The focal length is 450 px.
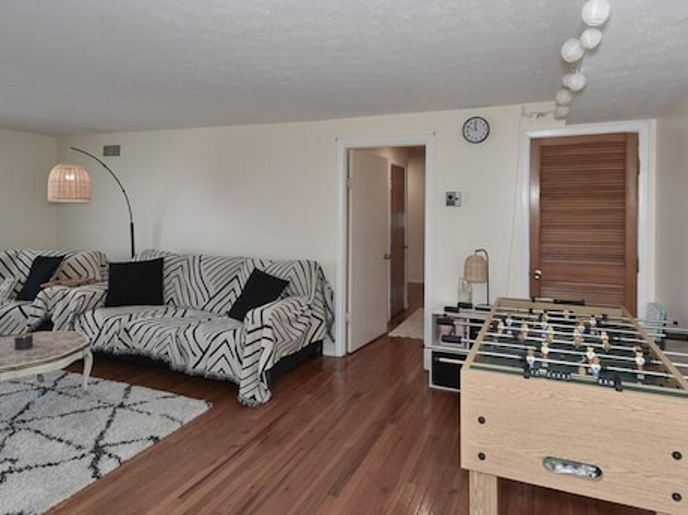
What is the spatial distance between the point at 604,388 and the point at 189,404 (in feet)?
9.13

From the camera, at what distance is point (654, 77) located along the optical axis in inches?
88.4

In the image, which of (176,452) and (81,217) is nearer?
(176,452)

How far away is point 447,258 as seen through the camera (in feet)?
12.8

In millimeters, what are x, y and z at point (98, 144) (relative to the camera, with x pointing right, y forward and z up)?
(-2940, 5650, 1360)

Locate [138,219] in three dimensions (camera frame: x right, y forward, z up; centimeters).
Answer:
(-238, 545, 45)

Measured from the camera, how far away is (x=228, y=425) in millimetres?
2987

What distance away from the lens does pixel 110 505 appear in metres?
2.19

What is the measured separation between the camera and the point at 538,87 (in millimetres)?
3122

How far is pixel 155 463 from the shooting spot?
2552 mm

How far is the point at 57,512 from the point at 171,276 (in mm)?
2763

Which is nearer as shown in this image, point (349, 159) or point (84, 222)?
point (349, 159)

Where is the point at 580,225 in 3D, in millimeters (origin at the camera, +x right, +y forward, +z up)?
(1856, 3409, 252)

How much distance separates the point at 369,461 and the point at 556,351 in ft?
4.16

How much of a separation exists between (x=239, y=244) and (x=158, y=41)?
2599mm

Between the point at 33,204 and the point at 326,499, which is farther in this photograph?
the point at 33,204

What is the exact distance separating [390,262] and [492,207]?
204 cm

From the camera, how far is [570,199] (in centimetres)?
343

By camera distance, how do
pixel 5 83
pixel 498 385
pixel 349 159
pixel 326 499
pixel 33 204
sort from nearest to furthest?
pixel 498 385 → pixel 326 499 → pixel 5 83 → pixel 349 159 → pixel 33 204

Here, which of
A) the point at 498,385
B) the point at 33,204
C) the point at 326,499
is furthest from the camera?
the point at 33,204

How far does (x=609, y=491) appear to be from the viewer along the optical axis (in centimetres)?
135

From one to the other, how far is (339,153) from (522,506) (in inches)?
127

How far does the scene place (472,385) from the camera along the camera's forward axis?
1.51 meters
